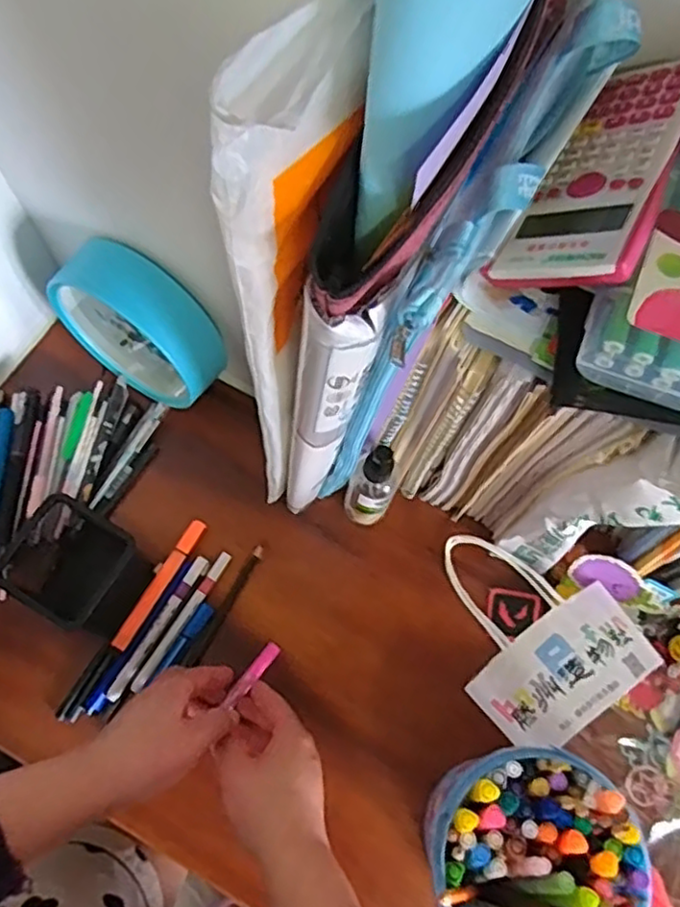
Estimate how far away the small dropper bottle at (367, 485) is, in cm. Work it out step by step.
Edges: (391, 449), (354, 523)
Real span across the view ≈ 6.6 cm
Apparent span = sqrt((391 - 354)^2 + (523 - 449)^2) = 83 px
Focal length ≈ 680 px
Distance from the camera = focal length * real span / apparent span = 680 * 6.6 / 83 = 54.1 cm
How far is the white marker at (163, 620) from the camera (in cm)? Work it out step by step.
Edges: (205, 558), (107, 699)
Real span across the view ≈ 14.5 cm
Apparent span = sqrt((205 - 107)^2 + (699 - 558)^2) = 172 px
Distance from the camera = focal length * real span / apparent span = 680 * 14.5 / 172 = 57.3 cm
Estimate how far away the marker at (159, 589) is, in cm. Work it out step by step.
Edges: (201, 521), (115, 649)
Real span across the view ≈ 13.2 cm
Apparent span = sqrt((201 - 115)^2 + (649 - 521)^2) = 154 px
Distance from the camera = focal length * real span / apparent span = 680 * 13.2 / 154 = 58.3 cm
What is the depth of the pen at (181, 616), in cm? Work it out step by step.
Edges: (228, 553), (133, 692)
Real span across the view ≈ 14.2 cm
Apparent span = sqrt((228 - 133)^2 + (692 - 553)^2) = 168 px
Distance from the camera = focal length * real span / apparent span = 680 * 14.2 / 168 = 57.5 cm
